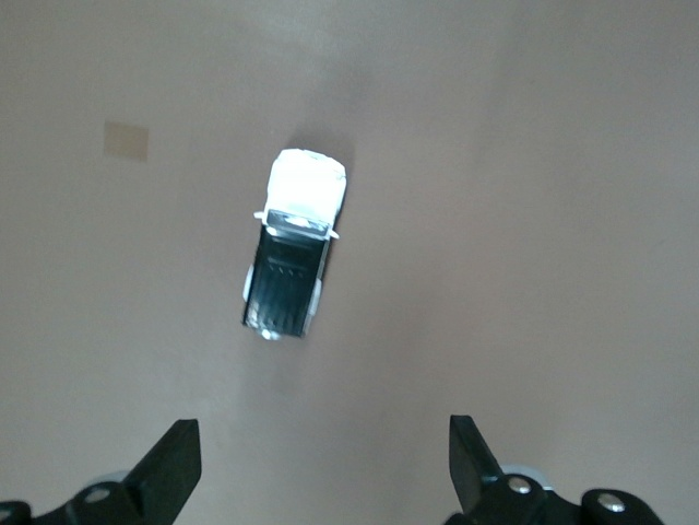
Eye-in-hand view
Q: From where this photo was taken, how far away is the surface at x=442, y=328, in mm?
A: 348 millimetres
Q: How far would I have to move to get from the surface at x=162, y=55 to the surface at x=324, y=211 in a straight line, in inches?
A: 6.0 inches
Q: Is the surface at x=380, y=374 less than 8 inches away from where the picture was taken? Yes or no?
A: No
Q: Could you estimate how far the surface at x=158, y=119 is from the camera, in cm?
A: 29.3 centimetres
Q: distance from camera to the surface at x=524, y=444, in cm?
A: 38.2 centimetres
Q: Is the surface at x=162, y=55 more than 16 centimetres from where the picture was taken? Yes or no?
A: Yes
